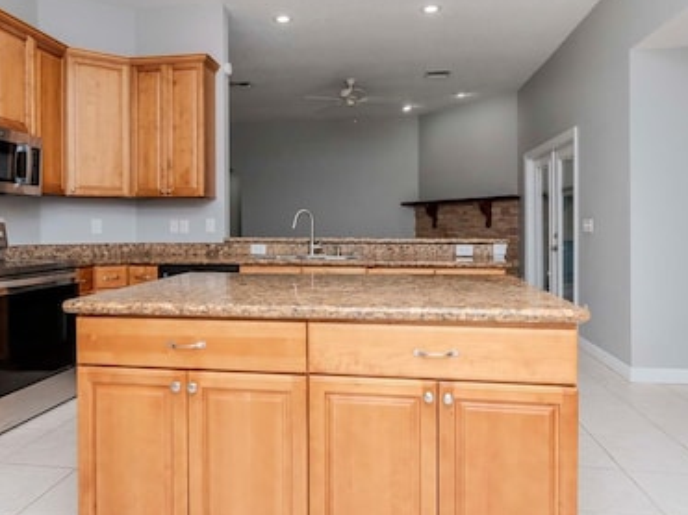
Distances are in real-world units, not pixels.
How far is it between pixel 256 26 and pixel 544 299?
12.9ft

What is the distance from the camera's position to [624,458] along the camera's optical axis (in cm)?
282

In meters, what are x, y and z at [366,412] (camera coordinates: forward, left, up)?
(1.63, -0.06, -0.43)

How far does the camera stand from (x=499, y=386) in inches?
62.3

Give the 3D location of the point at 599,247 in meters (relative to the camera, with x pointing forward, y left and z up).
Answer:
(4.68, -1.98, 0.09)

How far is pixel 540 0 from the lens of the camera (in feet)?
14.5

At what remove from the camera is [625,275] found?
4.22 metres

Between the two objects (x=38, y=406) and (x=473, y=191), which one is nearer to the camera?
(x=38, y=406)

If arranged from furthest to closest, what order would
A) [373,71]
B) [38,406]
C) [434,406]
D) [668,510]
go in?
[373,71] > [38,406] > [668,510] > [434,406]

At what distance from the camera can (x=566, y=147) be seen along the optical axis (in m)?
5.46

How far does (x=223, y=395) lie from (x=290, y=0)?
11.5 ft

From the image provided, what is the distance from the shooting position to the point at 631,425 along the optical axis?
327 cm

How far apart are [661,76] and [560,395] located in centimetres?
333

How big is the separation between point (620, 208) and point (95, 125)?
385 centimetres

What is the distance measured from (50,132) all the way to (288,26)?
2.17 metres

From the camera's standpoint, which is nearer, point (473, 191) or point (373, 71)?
point (373, 71)

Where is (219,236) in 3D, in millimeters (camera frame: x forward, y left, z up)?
(4469, 999, 172)

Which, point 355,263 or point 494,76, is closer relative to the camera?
point 355,263

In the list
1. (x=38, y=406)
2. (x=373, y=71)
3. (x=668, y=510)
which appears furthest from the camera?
(x=373, y=71)

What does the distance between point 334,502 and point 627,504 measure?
134 centimetres

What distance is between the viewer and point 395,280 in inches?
92.3

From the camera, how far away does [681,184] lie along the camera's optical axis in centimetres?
408

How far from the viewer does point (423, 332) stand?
1.60 meters
